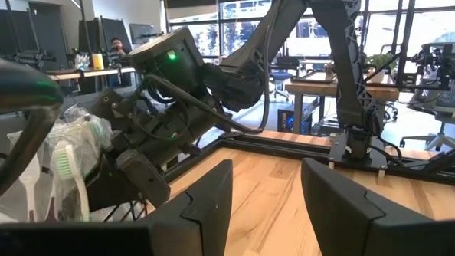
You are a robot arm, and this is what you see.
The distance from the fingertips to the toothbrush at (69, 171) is 9 inches.
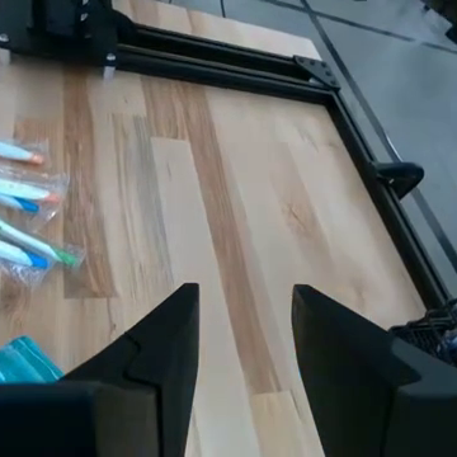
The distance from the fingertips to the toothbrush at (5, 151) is 13 inches.
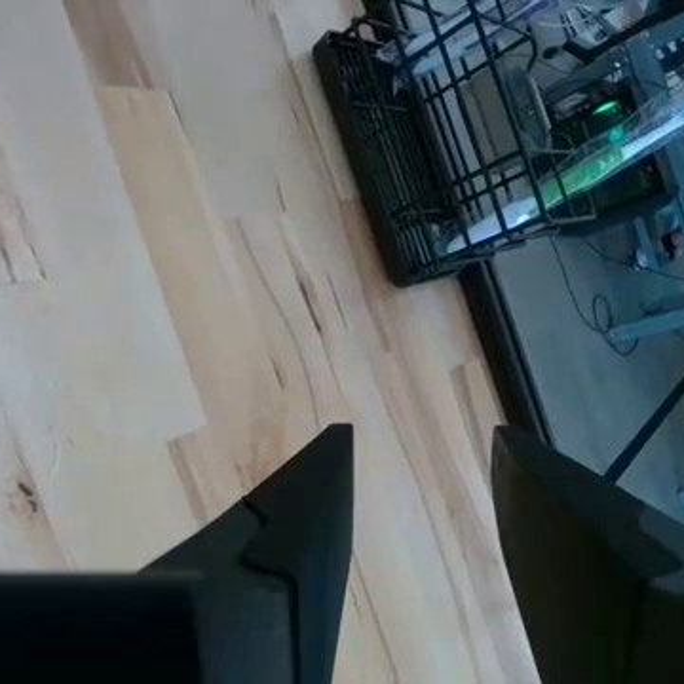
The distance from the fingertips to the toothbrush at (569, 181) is 11 inches.
